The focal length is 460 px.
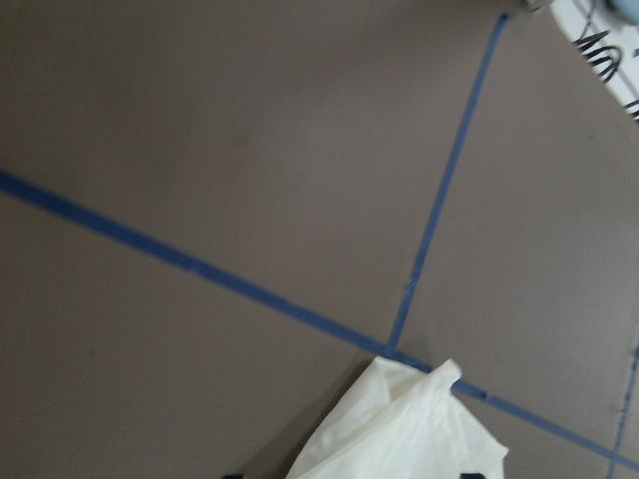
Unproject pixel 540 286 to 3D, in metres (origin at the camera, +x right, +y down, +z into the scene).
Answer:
(0.169, 0.034, 0.356)

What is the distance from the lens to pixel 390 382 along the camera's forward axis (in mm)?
296

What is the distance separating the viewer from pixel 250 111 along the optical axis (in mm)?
242

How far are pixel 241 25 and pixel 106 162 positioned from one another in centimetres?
9.8

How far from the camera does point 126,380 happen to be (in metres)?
0.225

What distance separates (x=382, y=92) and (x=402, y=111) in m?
0.018

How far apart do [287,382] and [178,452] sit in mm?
66

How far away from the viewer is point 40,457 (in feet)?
0.690

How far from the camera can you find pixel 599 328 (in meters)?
0.396

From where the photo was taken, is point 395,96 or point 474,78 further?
point 474,78

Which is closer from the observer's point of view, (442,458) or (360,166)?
(360,166)

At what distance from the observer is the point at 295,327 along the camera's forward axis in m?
0.265

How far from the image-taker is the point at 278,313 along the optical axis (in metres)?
0.259

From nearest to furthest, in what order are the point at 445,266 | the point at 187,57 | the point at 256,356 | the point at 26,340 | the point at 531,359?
the point at 26,340
the point at 187,57
the point at 256,356
the point at 445,266
the point at 531,359

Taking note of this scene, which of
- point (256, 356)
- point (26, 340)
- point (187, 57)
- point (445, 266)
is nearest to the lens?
point (26, 340)

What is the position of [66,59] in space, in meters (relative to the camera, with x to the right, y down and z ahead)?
(-0.112, -0.081, 0.204)

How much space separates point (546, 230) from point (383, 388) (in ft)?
0.585

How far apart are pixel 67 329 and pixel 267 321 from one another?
9.7 centimetres

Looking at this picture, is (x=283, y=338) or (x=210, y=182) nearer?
(x=210, y=182)

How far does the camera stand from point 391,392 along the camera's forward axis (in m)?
0.296

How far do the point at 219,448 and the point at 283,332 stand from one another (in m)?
0.070

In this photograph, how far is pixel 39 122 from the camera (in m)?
0.202

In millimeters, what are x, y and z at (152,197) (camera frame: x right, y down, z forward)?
(-81, -22, 223)
